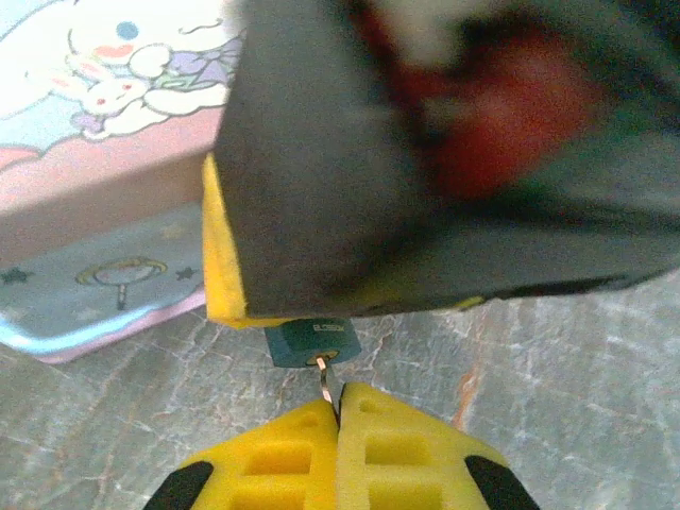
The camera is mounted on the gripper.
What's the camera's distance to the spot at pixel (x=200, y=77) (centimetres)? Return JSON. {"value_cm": 10.0}
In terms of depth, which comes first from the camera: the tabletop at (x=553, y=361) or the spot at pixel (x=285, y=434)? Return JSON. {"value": "spot at pixel (x=285, y=434)"}
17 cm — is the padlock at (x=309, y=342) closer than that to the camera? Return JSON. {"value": true}
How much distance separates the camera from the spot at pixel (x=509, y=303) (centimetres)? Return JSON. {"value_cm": 15.3}
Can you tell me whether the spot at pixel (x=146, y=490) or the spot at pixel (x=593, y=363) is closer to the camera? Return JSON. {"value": "spot at pixel (x=146, y=490)"}
